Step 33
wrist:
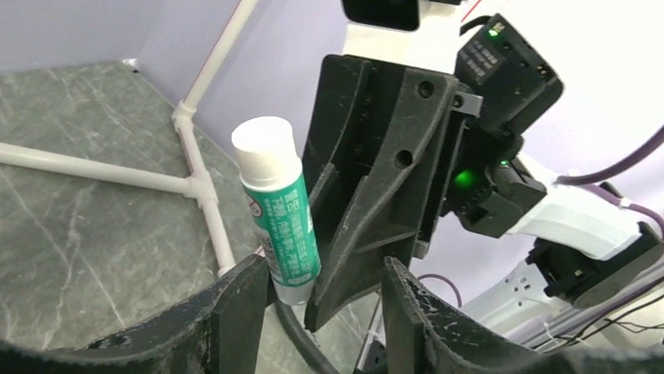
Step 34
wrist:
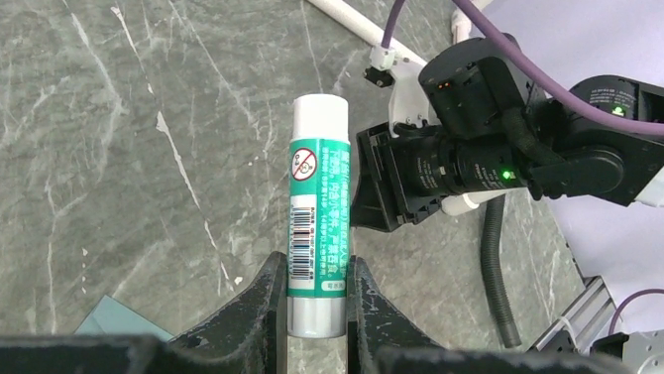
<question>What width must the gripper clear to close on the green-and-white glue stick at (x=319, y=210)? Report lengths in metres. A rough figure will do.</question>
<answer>0.02 m</answer>
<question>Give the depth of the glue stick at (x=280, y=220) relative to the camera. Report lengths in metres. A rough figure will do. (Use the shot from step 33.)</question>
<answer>0.14 m</answer>
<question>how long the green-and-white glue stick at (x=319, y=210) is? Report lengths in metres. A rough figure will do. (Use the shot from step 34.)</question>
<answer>0.07 m</answer>
